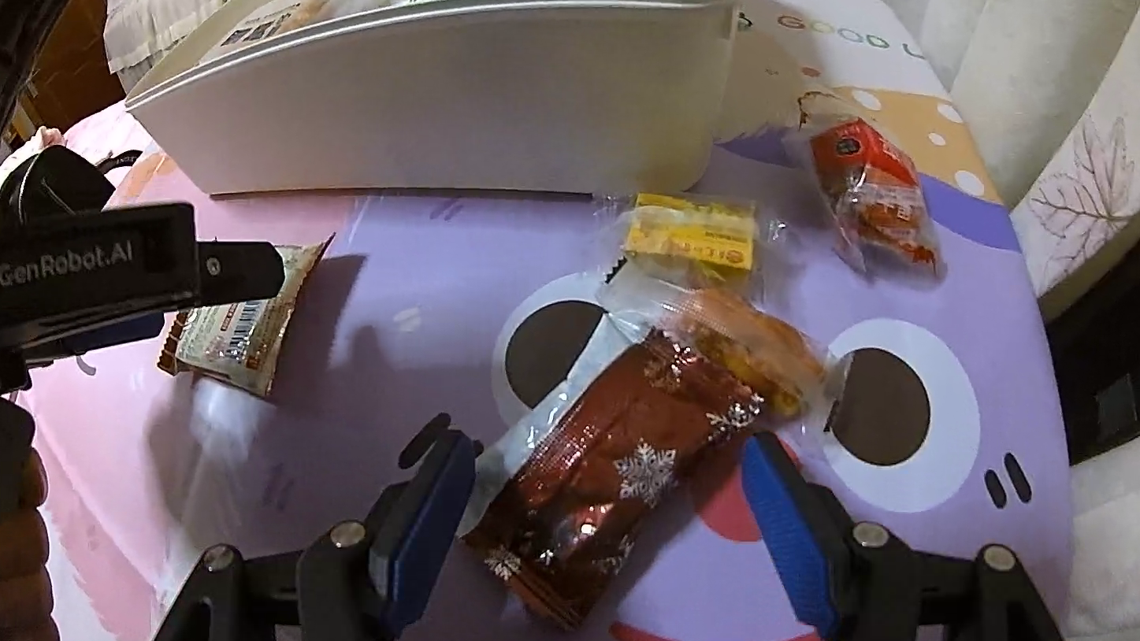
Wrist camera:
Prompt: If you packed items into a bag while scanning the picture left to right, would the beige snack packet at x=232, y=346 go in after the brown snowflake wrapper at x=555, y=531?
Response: no

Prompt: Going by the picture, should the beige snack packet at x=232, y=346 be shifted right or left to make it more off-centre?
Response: left

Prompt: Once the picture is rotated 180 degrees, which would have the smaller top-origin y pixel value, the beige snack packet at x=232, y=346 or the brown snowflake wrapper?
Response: the brown snowflake wrapper

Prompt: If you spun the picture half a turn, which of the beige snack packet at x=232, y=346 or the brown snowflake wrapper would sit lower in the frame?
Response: the beige snack packet

